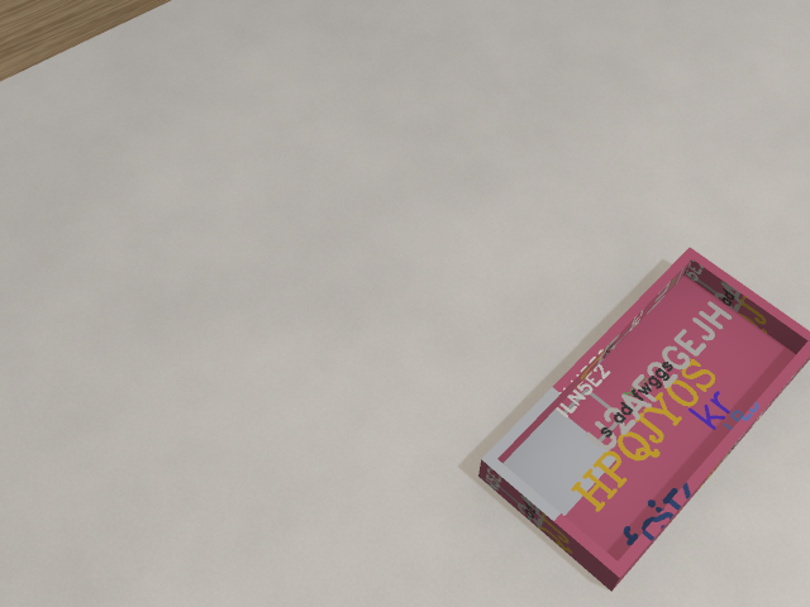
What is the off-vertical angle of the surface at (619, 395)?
approximately 90 deg
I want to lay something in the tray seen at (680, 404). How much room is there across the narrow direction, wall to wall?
approximately 43 mm
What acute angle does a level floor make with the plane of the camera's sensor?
approximately 31 deg
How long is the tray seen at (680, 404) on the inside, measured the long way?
approximately 95 mm
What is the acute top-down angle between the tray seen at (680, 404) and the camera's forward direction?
approximately 43 deg
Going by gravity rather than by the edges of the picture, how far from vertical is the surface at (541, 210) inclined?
approximately 90 deg
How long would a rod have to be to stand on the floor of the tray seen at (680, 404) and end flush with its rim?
approximately 10 mm
